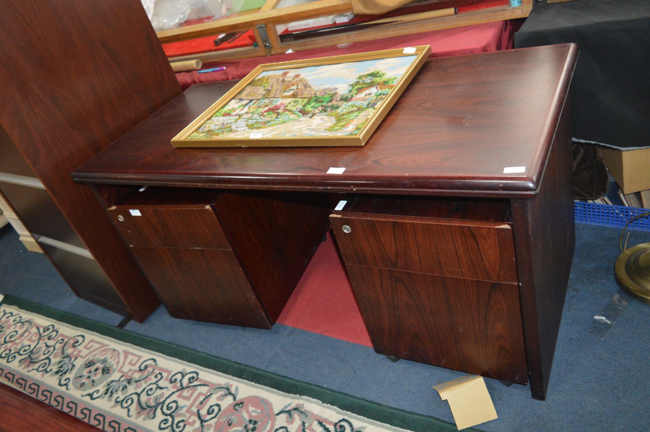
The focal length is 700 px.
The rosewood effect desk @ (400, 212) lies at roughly 76 inches from the camera.
